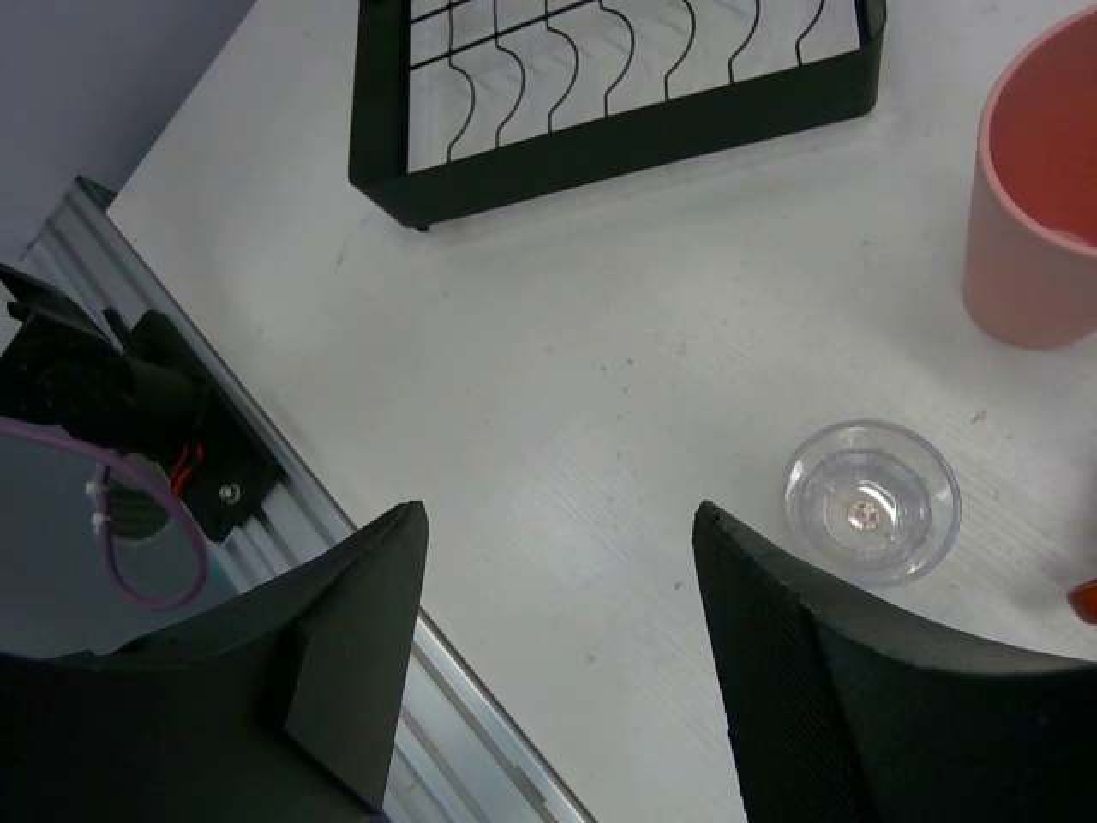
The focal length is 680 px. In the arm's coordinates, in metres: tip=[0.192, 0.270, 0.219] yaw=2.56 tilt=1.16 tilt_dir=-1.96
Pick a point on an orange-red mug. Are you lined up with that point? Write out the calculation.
Orange-red mug: pixel (1031, 273)
Spot straight below the gripper: (721, 550)
Offset right in the picture ≈ 0.124 m
Offset up in the picture ≈ 0.083 m
Picture right, in the arm's axes = (cos(yaw), sin(yaw)) = (cos(2.56), sin(2.56)) = (-0.836, 0.549)
Picture up, in the arm's axes = (-sin(yaw), cos(yaw)) = (-0.549, -0.836)
Move = offset right * picture right + offset up * picture up = 0.124 * (-0.836, 0.549) + 0.083 * (-0.549, -0.836) = (-0.149, -0.001) m
New position = tip + move = (0.192, 0.270) + (-0.149, -0.001) = (0.043, 0.269) m
Distance to move = sqrt((-0.149)^2 + (-0.001)^2) = 0.149 m
Lined up (within 0.02 m)? 0.149 >= 0.02, so no
